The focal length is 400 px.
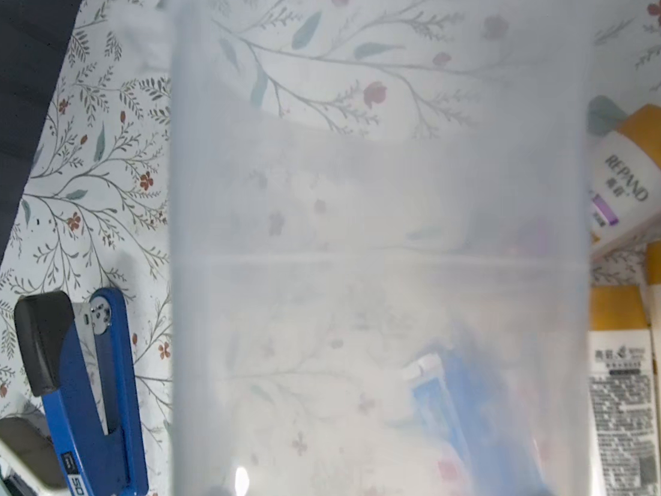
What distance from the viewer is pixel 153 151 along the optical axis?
1.155ft

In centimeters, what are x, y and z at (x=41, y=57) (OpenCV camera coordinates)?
(-29.1, -17.8, 47.3)

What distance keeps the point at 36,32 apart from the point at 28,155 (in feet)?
0.382

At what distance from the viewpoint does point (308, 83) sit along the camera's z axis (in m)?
0.288

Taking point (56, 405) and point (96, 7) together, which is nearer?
point (56, 405)

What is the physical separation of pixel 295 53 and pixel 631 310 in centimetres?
24.6

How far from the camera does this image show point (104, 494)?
0.942ft

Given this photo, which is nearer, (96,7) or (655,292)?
(655,292)

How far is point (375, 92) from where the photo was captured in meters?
0.265

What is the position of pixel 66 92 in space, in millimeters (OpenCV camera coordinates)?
(-239, -131, 421)

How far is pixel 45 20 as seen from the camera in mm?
468

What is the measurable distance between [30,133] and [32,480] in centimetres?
33.1

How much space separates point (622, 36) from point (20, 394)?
1.701 feet

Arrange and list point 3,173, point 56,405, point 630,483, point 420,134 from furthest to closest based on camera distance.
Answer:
point 3,173 > point 56,405 > point 420,134 > point 630,483

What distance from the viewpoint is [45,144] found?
1.398 feet

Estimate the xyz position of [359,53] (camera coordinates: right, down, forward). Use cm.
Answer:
(2.0, -11.3, 26.5)

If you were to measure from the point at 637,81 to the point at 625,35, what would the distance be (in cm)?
2.4

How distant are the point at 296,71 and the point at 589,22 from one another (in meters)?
0.179

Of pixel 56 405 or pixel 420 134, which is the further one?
pixel 56 405

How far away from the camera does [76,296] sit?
0.376 m

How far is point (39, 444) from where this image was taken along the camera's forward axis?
0.357m

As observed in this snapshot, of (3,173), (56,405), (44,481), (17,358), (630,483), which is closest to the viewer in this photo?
(630,483)

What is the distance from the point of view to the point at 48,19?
1.541 ft
